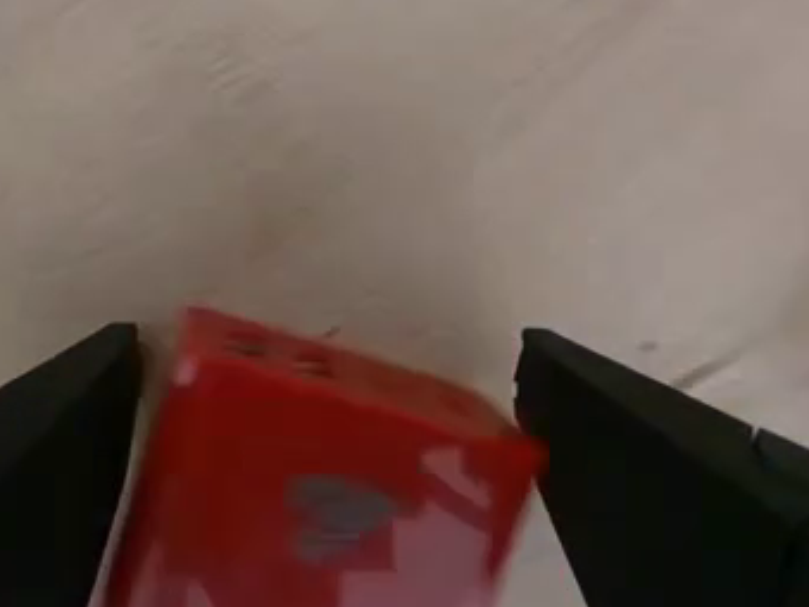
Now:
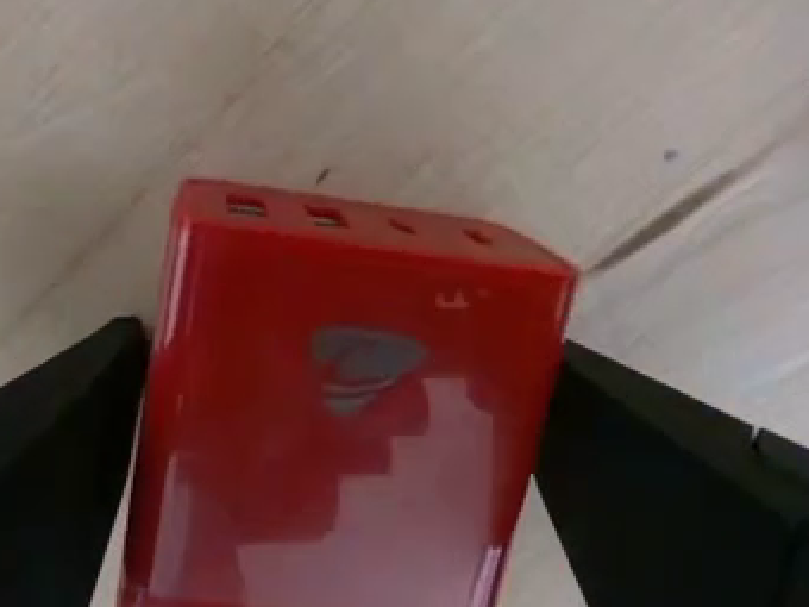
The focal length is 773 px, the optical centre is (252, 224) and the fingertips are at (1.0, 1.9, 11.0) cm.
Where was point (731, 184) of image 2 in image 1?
[705, 377]
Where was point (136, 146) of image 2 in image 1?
[160, 285]
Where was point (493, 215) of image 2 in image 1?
[481, 385]
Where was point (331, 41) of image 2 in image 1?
[347, 214]
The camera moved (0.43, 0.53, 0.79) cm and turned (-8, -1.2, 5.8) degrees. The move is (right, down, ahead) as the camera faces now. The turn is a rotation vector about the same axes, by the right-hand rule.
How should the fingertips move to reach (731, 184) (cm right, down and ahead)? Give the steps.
Same point in image 1: (705, 377)
Lens distortion: small
Without the rotation = (705, 377) rotated by (8, 1.2, -5.8) degrees = (728, 222)
Disparity in y = 222 - 184 = 38 px
Pixels from centre = 222 - 224 = -2 px
Depth = (focal length · move down - pixels from centre · move ahead) / disparity = (773 · 0.53 - (-2) · 0.79) / 38 = (409.69 - (-1.58)) / 38 = 411.27 / 38 = 10.8 cm
Right of the camera = (x - centre x) · depth / focal length = (731 - 252) · 10.8 / 773 = 6.7 cm
Down from the camera = (y - centre y) · depth / focal length = (184 - 224) · 10.8 / 773 = -0.6 cm
From the fingertips = (right, down, depth) - fingertips = (6.7, -0.6, 10.8) - (1.0, 1.9, 11.0) = (5.7, -2.5, -0.2) cm
Between the fingers? no
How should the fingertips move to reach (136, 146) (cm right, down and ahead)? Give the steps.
Same point in image 1: (160, 285)
Lens distortion: small
Without the rotation = (160, 285) rotated by (8, 1.2, -5.8) degrees = (178, 185)
Disparity in x = 178 - 136 = 42 px
Pixels from centre = 178 - 252 = -74 px
Depth = (focal length · move right - pixels from centre · move ahead) / disparity = (773 · 0.43 - (-74) · 0.79) / 42 = (332.39 - (-58.46)) / 42 = 390.85 / 42 = 9.3 cm
Right of the camera = (x - centre x) · depth / focal length = (136 - 252) · 9.3 / 773 = -1.4 cm
Down from the camera = (y - centre y) · depth / focal length = (146 - 224) · 9.3 / 773 = -0.9 cm
From the fingertips = (right, down, depth) - fingertips = (-1.4, -0.9, 9.3) - (1.0, 1.9, 11.0) = (-2.4, -2.8, -1.7) cm
Between the fingers? no
